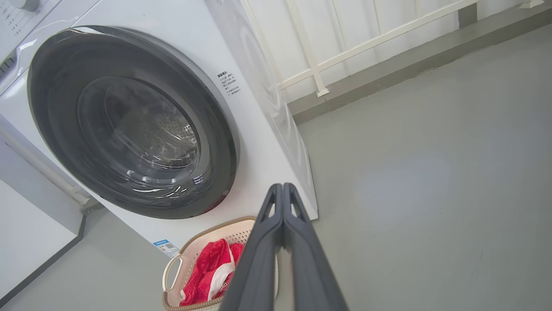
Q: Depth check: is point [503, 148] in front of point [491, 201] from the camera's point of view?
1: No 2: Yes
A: 1: No
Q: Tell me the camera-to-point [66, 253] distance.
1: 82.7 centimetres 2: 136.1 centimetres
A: 2: 136.1 centimetres
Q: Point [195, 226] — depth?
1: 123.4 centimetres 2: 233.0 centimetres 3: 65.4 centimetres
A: 3: 65.4 centimetres
